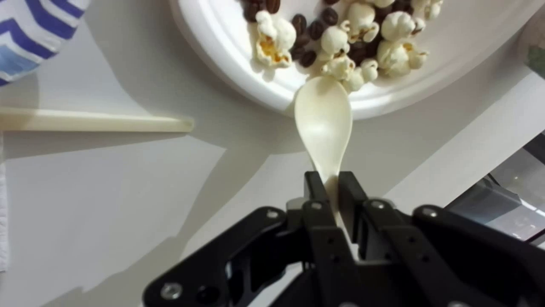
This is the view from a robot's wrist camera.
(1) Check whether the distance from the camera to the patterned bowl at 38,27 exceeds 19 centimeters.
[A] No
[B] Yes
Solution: A
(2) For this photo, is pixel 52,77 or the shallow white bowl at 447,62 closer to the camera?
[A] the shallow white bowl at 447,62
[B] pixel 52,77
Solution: B
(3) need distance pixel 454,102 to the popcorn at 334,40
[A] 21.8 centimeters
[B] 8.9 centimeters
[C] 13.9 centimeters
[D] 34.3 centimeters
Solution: C
